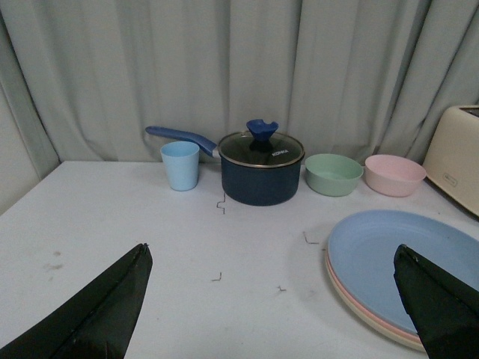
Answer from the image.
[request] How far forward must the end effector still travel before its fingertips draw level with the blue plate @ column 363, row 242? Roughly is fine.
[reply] ~0.28 m
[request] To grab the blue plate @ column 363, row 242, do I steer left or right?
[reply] Right
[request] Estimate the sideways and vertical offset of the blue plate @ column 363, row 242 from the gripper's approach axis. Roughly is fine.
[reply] 0.18 m to the right and 0.24 m down
